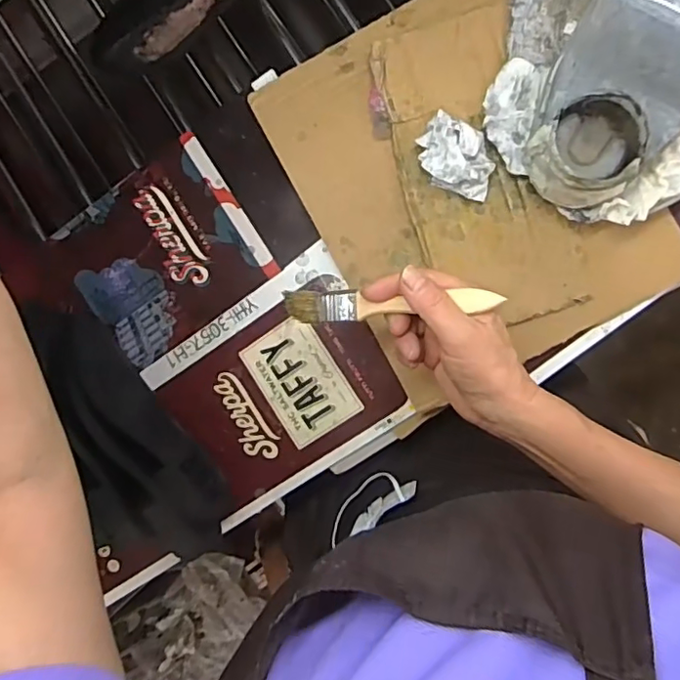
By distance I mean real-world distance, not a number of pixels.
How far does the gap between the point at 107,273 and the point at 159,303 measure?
5.9 centimetres

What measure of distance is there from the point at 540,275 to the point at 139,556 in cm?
45.2

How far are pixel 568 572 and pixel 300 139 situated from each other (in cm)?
39.6

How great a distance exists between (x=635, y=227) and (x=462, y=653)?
1.215 ft

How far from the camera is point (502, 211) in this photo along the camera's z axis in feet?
1.568

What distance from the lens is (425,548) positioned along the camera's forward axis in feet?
0.953

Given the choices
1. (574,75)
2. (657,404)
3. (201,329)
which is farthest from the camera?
(657,404)

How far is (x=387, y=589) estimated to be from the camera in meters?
0.273

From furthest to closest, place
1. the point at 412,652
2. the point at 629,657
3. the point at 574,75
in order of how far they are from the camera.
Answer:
the point at 574,75 → the point at 412,652 → the point at 629,657

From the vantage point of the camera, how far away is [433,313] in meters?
0.356

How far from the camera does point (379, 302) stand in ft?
1.242

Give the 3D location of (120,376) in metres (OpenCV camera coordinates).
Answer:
(-0.212, 0.035, 0.552)

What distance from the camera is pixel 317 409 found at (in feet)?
1.710

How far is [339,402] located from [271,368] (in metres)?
0.071

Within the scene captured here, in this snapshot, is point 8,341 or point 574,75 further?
point 574,75

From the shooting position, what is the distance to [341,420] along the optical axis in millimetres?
515

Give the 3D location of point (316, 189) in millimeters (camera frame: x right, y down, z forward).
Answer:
(-21, -132, 500)

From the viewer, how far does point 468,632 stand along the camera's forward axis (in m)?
0.254

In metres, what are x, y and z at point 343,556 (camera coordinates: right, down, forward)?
(0.002, 0.110, 0.291)

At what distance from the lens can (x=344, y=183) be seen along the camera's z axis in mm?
499

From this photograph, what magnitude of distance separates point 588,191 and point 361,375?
23.5 centimetres

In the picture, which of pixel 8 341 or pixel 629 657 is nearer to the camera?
pixel 629 657

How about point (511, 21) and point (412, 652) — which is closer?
point (412, 652)
